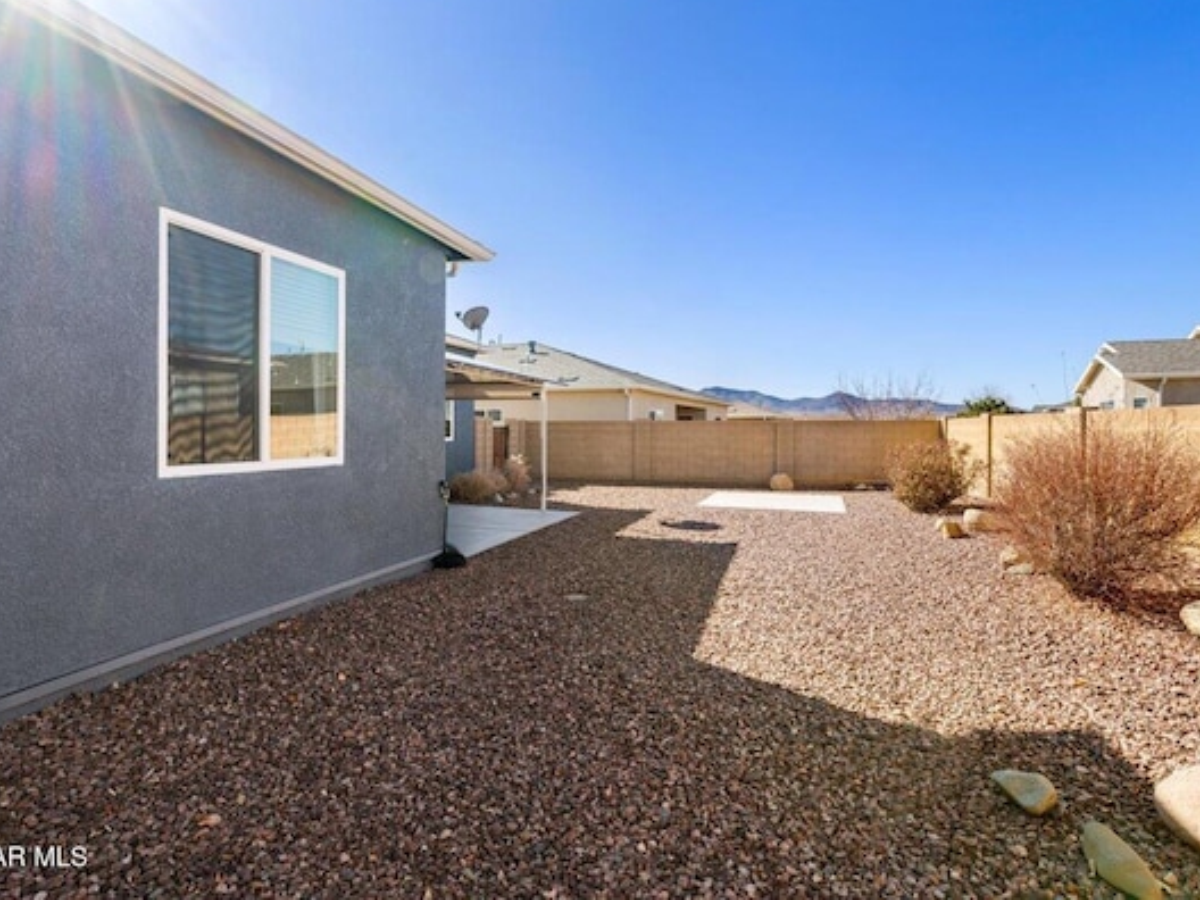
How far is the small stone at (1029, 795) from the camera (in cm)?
268.6
